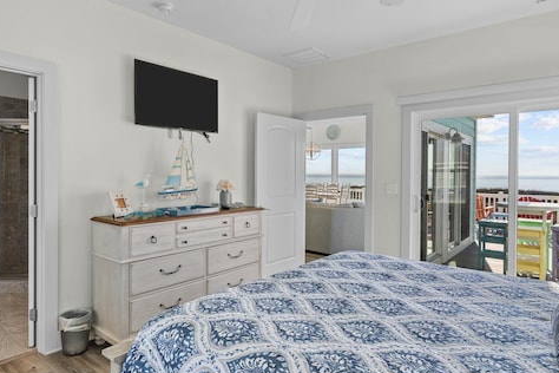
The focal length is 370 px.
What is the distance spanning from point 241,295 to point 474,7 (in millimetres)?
2923

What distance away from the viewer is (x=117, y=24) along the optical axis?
2849 millimetres

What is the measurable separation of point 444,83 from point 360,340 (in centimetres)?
310

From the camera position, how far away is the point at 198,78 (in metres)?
3.48

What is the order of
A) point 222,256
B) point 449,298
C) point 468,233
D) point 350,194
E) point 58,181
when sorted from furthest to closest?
point 350,194
point 468,233
point 222,256
point 58,181
point 449,298

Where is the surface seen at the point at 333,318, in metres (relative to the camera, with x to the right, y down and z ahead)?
(0.20, 0.51, 1.45)

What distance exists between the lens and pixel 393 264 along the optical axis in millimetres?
2310

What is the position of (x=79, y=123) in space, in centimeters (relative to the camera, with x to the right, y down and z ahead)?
(-151, -48, 265)

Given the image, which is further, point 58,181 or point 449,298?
point 58,181

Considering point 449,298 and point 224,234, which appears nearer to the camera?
point 449,298

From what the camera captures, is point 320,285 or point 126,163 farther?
point 126,163

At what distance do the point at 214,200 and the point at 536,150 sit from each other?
299 cm

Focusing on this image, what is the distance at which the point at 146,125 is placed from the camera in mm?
3059

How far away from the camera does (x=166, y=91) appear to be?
126 inches

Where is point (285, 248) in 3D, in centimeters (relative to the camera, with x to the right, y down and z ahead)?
(7, 74, 444)

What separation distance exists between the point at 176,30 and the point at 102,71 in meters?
0.88

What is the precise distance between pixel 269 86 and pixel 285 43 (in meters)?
0.73

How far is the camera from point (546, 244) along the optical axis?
134 inches

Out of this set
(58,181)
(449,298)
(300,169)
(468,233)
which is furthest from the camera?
(300,169)

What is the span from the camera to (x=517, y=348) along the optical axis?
127 cm

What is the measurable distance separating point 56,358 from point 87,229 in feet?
2.94

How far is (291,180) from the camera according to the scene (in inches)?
178

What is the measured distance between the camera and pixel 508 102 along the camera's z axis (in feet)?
11.0
